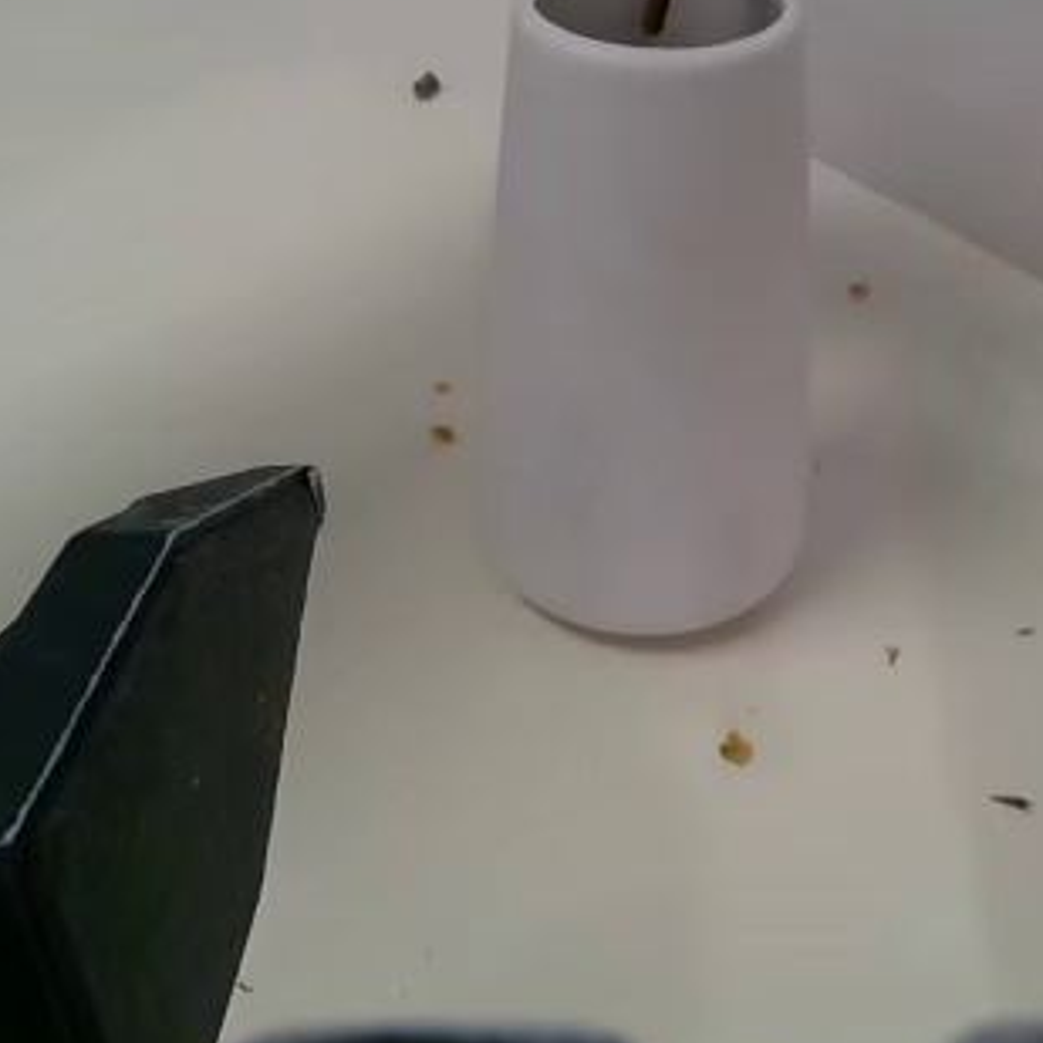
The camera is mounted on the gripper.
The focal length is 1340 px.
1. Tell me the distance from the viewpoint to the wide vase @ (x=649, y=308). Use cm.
roughly 25.5cm
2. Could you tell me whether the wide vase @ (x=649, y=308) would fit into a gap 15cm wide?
yep
